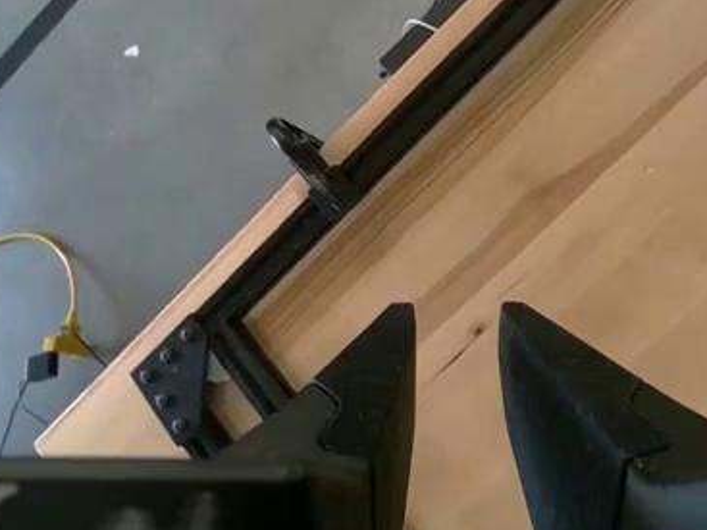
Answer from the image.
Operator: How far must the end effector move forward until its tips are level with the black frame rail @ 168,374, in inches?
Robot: 9.9 inches more.
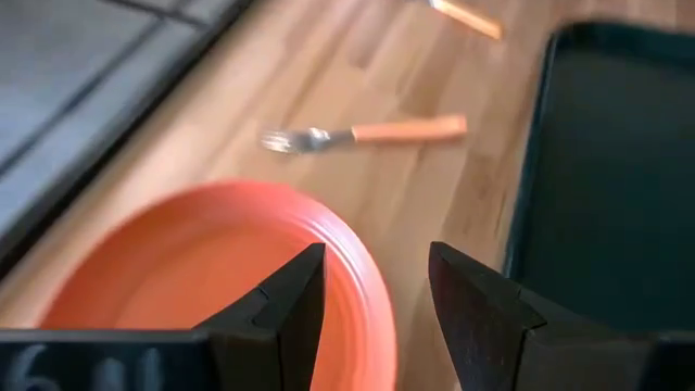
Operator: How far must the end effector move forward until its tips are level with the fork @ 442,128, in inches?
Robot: 9.8 inches more.
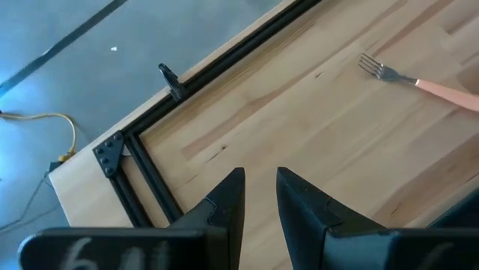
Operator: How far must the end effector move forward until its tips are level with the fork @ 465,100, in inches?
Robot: 10.2 inches more.
